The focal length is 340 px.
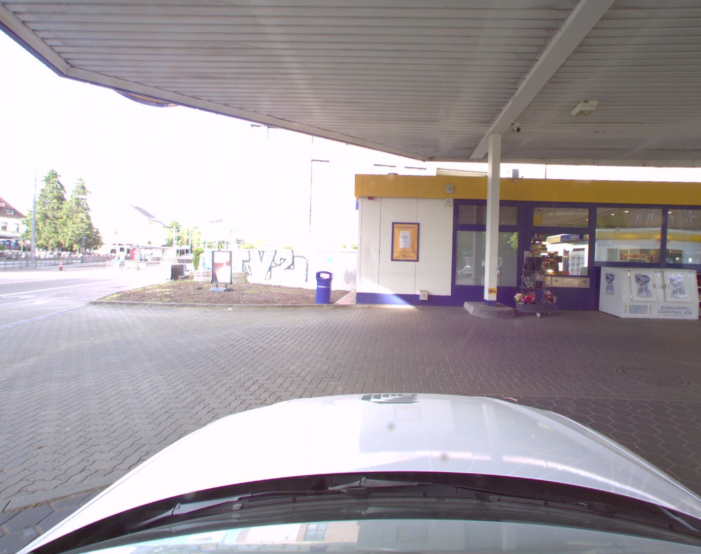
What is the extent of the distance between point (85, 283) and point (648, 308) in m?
26.6

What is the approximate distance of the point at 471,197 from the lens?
883 cm

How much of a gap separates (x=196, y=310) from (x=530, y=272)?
29.8 feet

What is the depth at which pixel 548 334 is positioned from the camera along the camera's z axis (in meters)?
6.21

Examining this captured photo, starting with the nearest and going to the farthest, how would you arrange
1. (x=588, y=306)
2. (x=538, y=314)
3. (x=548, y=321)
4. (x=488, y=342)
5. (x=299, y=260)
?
(x=488, y=342), (x=548, y=321), (x=538, y=314), (x=588, y=306), (x=299, y=260)

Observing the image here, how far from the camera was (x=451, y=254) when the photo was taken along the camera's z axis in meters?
9.10

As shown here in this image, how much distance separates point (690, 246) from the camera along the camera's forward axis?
37.6 ft

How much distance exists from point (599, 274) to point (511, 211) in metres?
2.88

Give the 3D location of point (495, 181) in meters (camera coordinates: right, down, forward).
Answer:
(3.60, -2.33, 7.96)

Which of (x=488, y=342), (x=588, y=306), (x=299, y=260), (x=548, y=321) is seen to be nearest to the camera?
(x=488, y=342)

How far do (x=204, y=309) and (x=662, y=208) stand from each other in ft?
42.2

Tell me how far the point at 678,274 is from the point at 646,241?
647 cm

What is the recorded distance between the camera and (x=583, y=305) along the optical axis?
8647 millimetres

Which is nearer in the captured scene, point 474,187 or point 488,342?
point 488,342

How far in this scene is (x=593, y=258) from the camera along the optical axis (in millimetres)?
8542

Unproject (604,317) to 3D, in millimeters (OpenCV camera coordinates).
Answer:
(6197, 973, 7711)

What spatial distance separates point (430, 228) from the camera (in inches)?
358

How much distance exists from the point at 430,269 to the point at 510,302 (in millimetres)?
2348

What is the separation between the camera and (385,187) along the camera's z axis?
9.15 m

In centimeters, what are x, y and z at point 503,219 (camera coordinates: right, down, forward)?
(424, -156, 891)

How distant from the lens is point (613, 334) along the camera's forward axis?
619 centimetres

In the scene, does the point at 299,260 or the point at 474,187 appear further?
the point at 299,260

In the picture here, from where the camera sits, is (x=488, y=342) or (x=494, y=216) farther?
(x=494, y=216)
